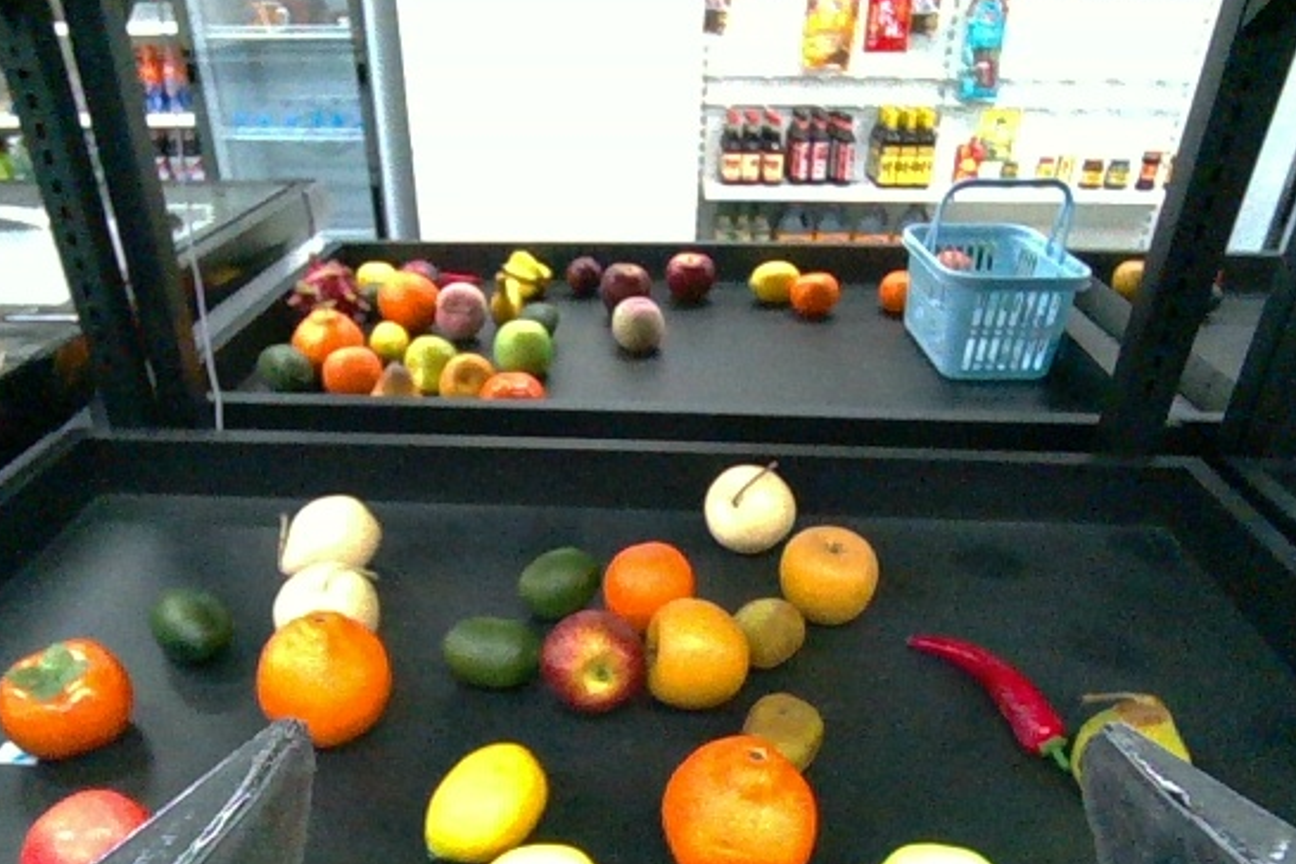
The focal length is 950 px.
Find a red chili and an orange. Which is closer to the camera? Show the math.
Red chili: pixel (1021, 701), depth ≈ 72.1 cm
Orange: pixel (737, 808), depth ≈ 56.0 cm
Depths: 56.0 < 72.1
Closer: orange
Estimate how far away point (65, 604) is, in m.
0.89
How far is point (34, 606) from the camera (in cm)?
88.1
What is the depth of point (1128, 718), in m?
0.65
